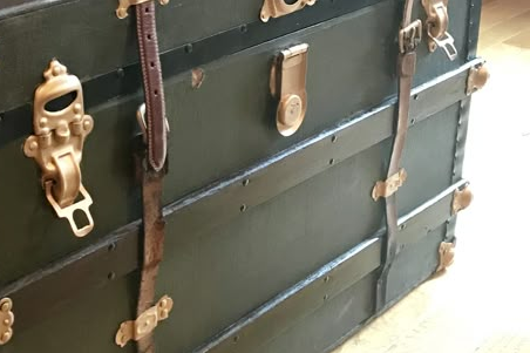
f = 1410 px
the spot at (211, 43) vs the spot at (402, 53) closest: The spot at (211, 43).
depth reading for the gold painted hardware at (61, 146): 1.34 metres.
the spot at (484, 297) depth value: 1.89 metres.
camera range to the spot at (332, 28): 1.60 metres.
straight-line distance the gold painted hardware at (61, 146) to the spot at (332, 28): 0.42 metres.
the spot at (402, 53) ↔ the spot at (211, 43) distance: 0.35 metres.
